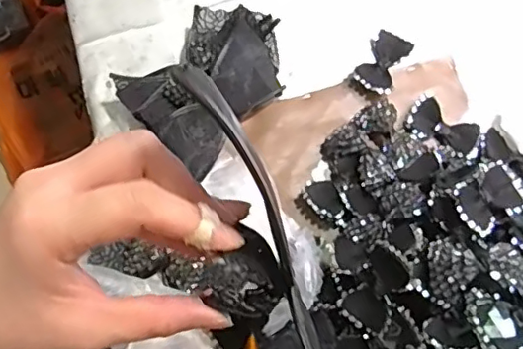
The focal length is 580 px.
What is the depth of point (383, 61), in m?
0.71
